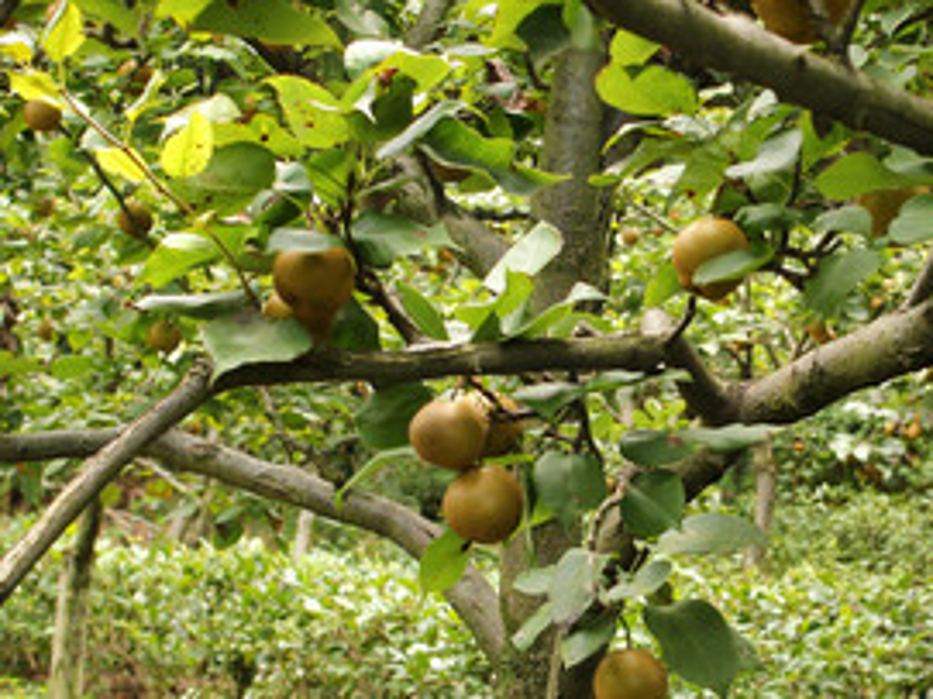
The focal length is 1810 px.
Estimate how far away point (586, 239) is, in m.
2.294
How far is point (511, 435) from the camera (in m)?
1.645
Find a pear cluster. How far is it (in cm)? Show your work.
Pixel: (466, 456)
Edge pixels: (452, 401), (497, 542)
Size in pixels = sqrt((497 - 452)^2 + (542 - 401)^2) = 148 px
Real size ≈ 13.1 cm
Distance = focal length * real size / size in pixels = 1810 * 13.1 / 148 = 160.2 cm
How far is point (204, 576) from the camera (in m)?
6.831
